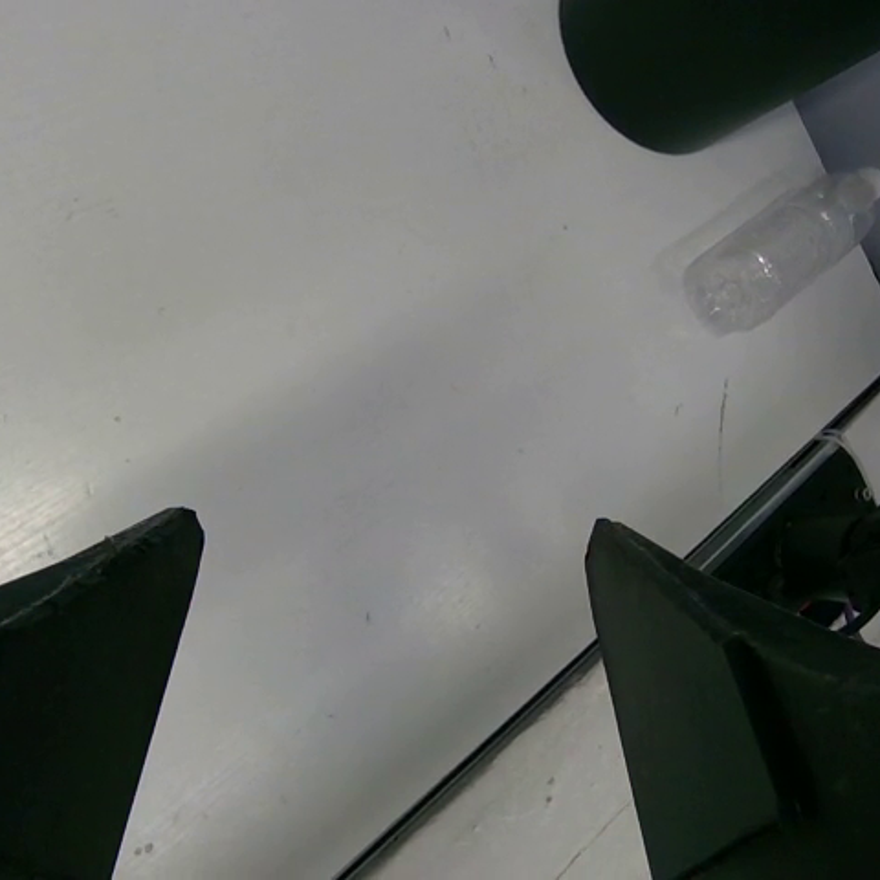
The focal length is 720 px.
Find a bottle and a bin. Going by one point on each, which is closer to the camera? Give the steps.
Bottle: pixel (778, 250), depth: about 55.9 cm
Bin: pixel (714, 76), depth: about 45.2 cm
Compare the depths: 45.2 < 55.9
Answer: bin
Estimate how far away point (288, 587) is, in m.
0.41
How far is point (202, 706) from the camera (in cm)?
38.2
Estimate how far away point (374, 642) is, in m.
0.42
